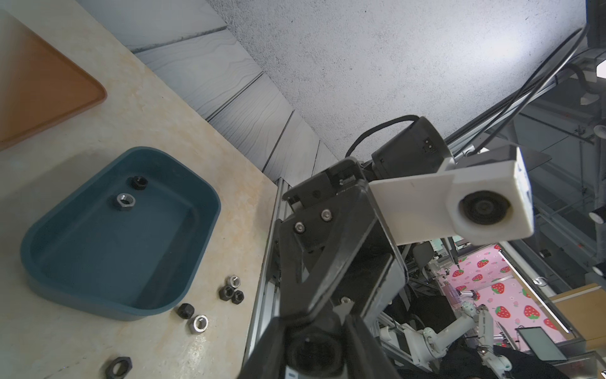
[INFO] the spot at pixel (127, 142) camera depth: 40.0 cm
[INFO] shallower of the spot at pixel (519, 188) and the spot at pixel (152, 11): the spot at pixel (519, 188)
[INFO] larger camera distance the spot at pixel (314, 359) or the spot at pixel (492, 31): the spot at pixel (492, 31)
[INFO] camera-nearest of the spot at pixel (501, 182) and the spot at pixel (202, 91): the spot at pixel (501, 182)
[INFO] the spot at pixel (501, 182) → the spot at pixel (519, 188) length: 0.8 cm
